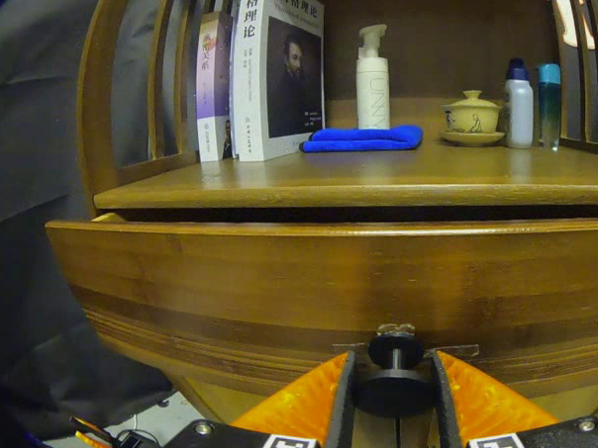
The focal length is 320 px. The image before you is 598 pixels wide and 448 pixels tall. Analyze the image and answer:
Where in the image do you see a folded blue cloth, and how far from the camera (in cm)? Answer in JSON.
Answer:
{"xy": [363, 140], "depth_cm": 36.0}

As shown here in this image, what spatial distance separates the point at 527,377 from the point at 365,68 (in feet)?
1.38

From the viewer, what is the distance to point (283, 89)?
1.177 feet

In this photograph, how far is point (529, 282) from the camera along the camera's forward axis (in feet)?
0.36

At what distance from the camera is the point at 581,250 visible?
0.10 meters

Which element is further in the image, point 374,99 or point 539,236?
point 374,99

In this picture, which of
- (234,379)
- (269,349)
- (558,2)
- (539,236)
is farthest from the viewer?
(558,2)

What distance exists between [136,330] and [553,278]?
26.4 centimetres

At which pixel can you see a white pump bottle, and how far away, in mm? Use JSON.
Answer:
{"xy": [372, 80], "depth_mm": 376}

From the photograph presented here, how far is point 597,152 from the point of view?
26.8 cm

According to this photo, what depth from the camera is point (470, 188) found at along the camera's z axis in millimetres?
166

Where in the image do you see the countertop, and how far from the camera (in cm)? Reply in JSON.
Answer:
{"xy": [404, 184], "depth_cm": 18.2}

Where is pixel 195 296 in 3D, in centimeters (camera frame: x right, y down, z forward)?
(-5.9, 4.4, 17.0)

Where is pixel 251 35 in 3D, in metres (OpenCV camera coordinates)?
(-0.070, -0.234, 0.301)

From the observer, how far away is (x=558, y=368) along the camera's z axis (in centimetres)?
12.0

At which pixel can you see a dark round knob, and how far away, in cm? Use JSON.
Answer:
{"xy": [395, 392], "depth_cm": 10.7}

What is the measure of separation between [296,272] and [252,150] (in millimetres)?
244

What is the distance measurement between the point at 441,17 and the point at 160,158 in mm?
485

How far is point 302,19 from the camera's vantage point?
14.18 inches

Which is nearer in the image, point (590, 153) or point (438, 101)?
point (590, 153)

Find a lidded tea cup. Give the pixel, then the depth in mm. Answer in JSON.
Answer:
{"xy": [472, 118], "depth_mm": 332}

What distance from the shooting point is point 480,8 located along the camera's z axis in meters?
0.36
